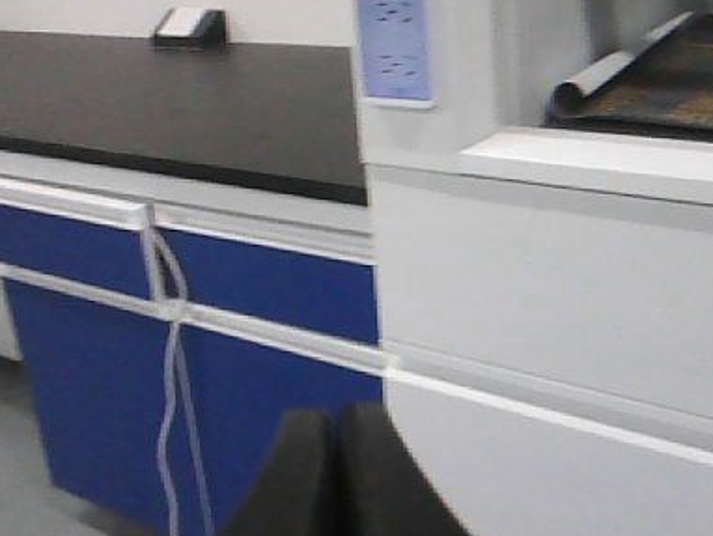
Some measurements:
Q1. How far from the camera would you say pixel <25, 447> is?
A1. About 1.907 meters.

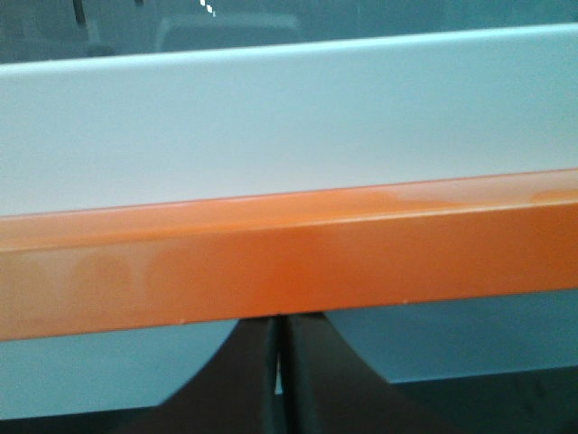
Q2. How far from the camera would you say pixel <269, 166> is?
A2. About 0.125 meters.

